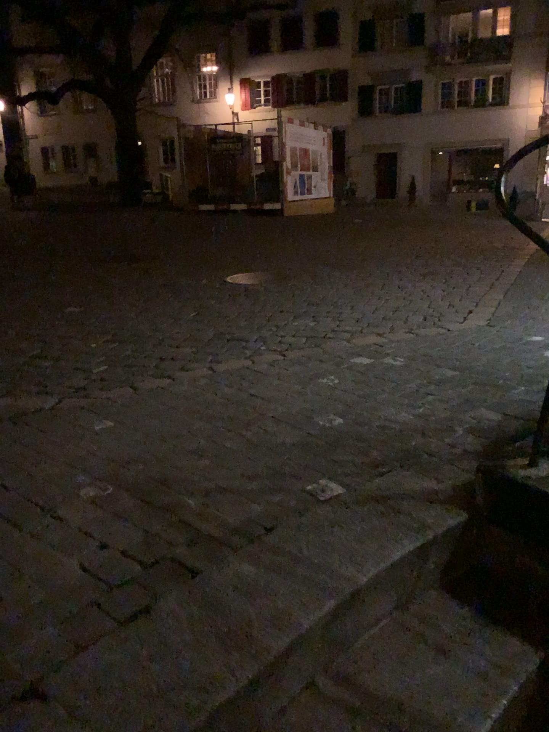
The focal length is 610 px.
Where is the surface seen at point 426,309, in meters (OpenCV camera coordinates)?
(1.03, -0.33, 4.07)

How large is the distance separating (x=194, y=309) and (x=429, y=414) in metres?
2.56

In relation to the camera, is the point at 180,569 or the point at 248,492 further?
the point at 248,492

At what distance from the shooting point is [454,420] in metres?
2.24

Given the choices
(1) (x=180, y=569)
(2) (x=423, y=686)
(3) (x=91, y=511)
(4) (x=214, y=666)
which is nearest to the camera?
(4) (x=214, y=666)

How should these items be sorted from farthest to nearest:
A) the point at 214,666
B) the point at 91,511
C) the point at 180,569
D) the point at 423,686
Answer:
the point at 91,511
the point at 180,569
the point at 423,686
the point at 214,666

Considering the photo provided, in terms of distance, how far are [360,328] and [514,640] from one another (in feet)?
7.88

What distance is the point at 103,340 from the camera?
3.79 meters

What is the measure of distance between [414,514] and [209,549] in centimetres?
57

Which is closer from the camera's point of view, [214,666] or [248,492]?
[214,666]

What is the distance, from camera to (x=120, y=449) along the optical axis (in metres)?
2.16

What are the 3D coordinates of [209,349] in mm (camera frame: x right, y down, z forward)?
(-369, -52, 3469)

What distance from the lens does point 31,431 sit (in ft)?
7.83

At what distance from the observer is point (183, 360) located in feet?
10.8

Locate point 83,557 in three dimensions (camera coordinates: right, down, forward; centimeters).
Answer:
(-47, 50, 151)

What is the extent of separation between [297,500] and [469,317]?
240 cm

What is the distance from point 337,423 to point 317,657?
1076 mm

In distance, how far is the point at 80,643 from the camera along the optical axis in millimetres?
1220

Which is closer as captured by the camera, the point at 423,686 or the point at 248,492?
the point at 423,686

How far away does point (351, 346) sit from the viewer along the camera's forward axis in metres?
3.35

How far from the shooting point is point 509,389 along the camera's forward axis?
8.17ft

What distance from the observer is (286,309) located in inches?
171

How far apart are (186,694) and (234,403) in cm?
154
